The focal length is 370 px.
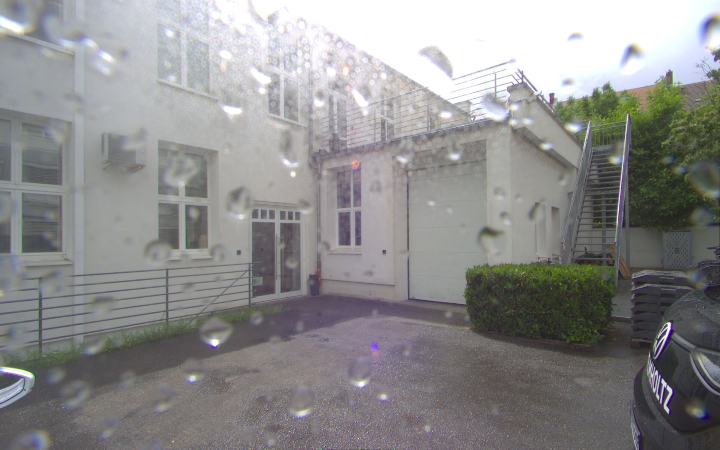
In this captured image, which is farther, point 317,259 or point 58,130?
point 317,259

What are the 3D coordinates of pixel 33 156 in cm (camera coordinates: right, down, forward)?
(-666, -147, 751)

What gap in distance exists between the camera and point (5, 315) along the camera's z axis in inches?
231

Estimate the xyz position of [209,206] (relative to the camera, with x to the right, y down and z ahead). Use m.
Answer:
(-3.70, -0.60, 8.99)

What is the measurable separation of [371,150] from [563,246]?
18.3 ft

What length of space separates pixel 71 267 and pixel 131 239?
1.06 m

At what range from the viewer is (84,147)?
667cm

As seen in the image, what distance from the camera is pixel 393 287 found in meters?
9.48

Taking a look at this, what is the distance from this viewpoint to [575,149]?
38.8 ft

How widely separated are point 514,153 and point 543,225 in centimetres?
307

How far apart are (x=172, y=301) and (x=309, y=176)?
5077 mm

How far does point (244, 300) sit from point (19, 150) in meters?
5.11

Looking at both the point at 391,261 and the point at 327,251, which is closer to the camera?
the point at 391,261

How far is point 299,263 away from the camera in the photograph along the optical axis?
11.6m

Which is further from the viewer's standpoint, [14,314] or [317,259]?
[317,259]

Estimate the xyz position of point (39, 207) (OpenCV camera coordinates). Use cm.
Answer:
(-944, -68, 1082)

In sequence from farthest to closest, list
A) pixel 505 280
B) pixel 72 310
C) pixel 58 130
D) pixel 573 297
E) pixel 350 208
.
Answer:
1. pixel 350 208
2. pixel 58 130
3. pixel 72 310
4. pixel 505 280
5. pixel 573 297

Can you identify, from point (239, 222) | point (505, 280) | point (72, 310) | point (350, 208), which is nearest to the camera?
point (505, 280)

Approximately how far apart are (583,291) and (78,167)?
8524 mm

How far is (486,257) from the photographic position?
8.64 meters

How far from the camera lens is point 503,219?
7698mm

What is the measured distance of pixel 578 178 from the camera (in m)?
11.5

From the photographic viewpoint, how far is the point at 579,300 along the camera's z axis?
514 centimetres
